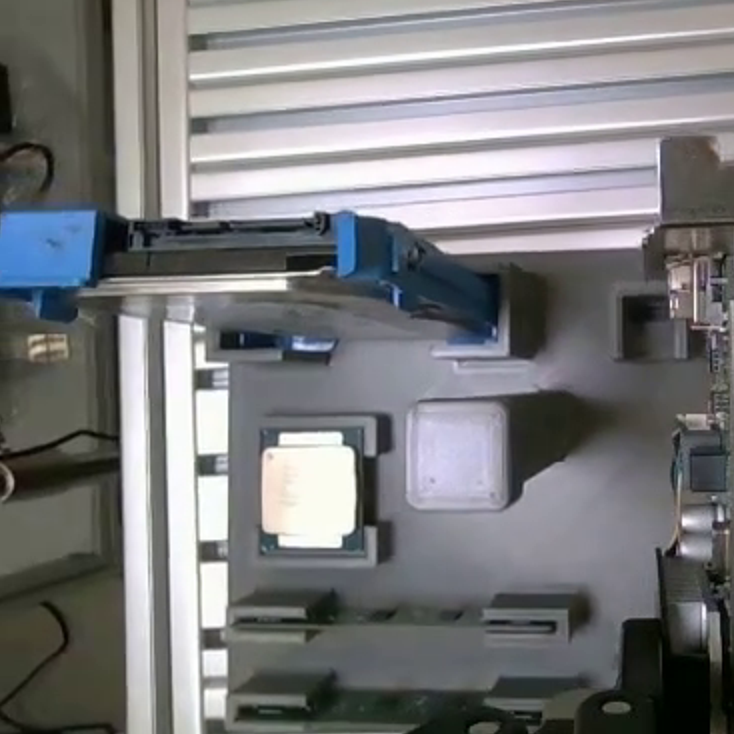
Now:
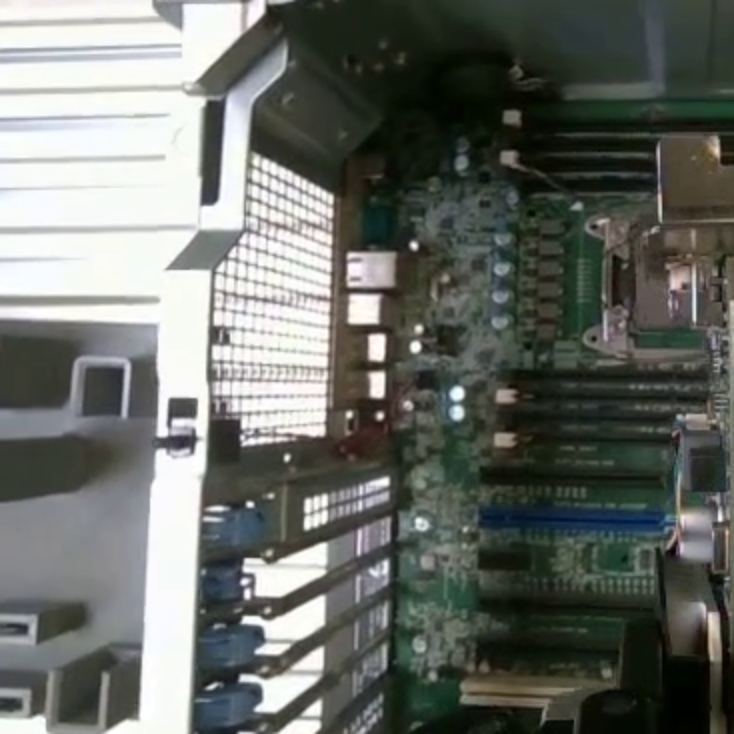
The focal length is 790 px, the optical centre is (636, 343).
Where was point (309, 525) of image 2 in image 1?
out of view
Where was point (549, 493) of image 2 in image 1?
out of view
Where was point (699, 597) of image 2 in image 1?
on the gripper
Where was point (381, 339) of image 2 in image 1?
out of view
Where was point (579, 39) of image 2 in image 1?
out of view
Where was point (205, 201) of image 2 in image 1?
out of view
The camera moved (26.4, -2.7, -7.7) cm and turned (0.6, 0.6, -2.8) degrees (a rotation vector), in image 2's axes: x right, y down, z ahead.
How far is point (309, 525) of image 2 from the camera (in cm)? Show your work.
In image 1: out of view, so can't triangulate
Estimated depth ~ 30.6 cm
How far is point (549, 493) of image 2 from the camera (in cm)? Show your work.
In image 1: out of view, so can't triangulate
Estimated depth ~ 38.7 cm
